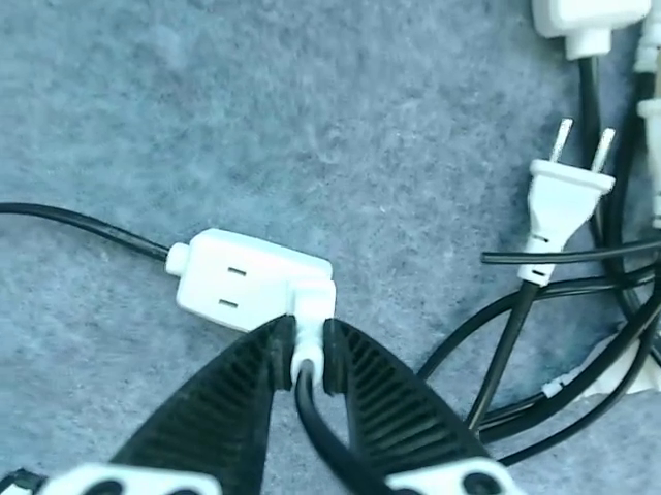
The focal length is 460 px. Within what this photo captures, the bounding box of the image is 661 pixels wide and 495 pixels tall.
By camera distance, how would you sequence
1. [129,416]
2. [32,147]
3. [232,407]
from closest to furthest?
[232,407]
[32,147]
[129,416]

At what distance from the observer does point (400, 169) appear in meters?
0.159

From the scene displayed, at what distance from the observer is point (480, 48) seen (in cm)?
14.7

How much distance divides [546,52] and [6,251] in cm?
20.6

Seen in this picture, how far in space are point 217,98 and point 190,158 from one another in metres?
0.023

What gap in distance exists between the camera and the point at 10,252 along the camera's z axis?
0.592 feet

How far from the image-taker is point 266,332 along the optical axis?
0.120 m

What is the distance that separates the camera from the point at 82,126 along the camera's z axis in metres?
0.165

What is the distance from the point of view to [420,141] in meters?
0.156

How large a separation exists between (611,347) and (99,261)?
185 mm

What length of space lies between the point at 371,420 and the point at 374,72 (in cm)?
10.9

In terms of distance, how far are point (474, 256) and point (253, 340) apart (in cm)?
8.6

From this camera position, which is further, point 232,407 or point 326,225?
point 326,225

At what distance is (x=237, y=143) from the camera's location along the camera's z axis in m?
0.162

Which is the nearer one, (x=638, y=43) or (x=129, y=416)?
(x=638, y=43)

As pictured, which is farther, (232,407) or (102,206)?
(102,206)

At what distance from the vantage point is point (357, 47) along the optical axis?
5.93 inches

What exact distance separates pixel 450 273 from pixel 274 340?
0.251 ft

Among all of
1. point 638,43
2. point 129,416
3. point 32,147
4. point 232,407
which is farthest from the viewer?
point 129,416

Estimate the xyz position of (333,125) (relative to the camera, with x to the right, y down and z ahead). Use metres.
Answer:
(-0.003, -0.041, 0.157)

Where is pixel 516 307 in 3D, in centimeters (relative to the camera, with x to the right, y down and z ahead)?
(5.7, 2.0, 15.4)

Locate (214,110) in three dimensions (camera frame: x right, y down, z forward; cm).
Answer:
(-4.4, -4.7, 16.0)

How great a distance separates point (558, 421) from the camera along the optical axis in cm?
17.6
